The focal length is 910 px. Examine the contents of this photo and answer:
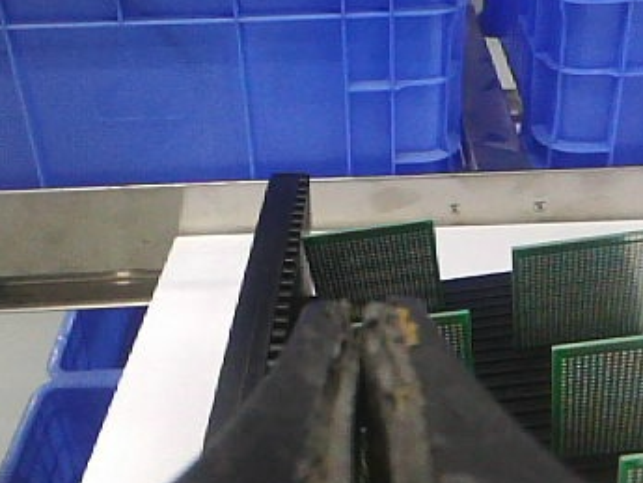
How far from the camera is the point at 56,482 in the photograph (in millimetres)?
1010

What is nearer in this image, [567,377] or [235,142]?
[567,377]

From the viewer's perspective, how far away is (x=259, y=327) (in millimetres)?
346

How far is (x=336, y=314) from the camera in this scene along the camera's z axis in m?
0.125

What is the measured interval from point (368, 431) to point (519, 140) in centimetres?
54.3

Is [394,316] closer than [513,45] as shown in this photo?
Yes

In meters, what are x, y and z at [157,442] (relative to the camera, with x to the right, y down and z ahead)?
(-0.075, 0.092, 0.438)

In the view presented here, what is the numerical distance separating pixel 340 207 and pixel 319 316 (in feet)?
1.609

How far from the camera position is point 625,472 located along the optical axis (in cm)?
28.0

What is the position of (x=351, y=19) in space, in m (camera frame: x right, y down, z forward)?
(0.018, -0.134, 0.542)

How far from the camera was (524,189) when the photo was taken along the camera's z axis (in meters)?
0.602

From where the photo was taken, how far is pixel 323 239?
1.355ft

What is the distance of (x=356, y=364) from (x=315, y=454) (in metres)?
0.033

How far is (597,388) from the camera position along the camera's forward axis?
33.9 centimetres

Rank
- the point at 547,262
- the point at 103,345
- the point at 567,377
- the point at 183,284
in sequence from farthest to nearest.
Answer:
the point at 103,345 > the point at 183,284 > the point at 547,262 > the point at 567,377

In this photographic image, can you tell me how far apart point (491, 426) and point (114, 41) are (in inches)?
19.91

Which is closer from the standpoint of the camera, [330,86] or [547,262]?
[547,262]

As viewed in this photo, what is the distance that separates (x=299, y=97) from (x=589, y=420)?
29.8 cm

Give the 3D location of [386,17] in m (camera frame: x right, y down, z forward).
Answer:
(0.039, -0.135, 0.541)

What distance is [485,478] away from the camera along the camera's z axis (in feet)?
0.258

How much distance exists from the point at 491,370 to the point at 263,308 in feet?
0.399

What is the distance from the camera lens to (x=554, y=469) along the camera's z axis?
0.081 meters

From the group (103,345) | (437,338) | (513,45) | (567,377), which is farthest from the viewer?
(103,345)
